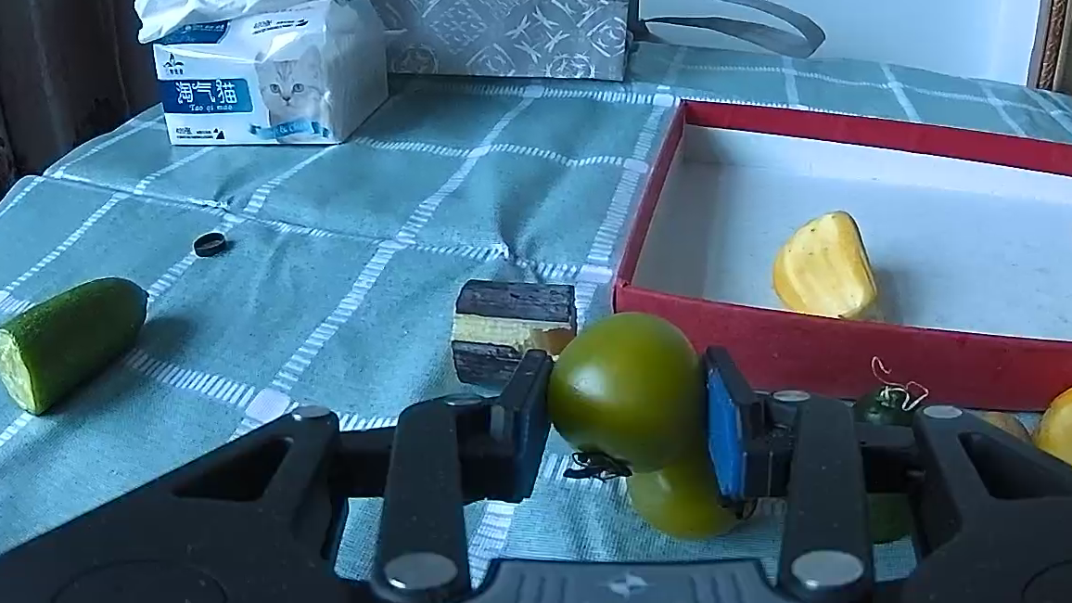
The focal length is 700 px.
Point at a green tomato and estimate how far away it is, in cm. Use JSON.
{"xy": [625, 392], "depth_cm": 13.1}
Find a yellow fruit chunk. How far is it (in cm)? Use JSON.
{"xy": [821, 271], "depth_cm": 24.3}
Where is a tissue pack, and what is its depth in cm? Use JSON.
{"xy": [300, 74], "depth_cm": 36.0}
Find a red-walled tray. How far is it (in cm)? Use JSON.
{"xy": [965, 216], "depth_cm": 32.8}
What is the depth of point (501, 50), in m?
0.471
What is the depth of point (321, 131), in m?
0.379
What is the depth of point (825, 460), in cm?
8.2
